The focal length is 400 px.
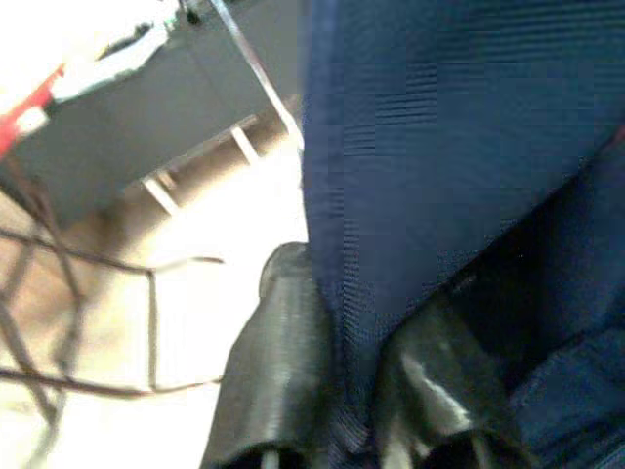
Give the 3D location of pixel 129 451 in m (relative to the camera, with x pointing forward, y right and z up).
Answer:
(0.800, -0.384, -0.449)

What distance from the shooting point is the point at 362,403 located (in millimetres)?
68

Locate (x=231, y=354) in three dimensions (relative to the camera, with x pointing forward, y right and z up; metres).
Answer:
(0.060, -0.013, -0.018)

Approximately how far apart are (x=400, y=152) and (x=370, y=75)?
0.47 inches

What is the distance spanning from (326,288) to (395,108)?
30mm

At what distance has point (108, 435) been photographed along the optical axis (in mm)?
833

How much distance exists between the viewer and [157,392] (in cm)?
81.3

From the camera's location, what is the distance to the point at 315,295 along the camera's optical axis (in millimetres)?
63

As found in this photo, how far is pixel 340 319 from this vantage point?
0.064 m

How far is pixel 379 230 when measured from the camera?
6.0 centimetres

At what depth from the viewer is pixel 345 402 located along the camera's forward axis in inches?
2.67

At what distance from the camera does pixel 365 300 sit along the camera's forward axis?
0.206 ft

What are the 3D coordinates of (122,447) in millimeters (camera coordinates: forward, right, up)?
(809, -403, -446)

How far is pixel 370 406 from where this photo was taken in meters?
0.065
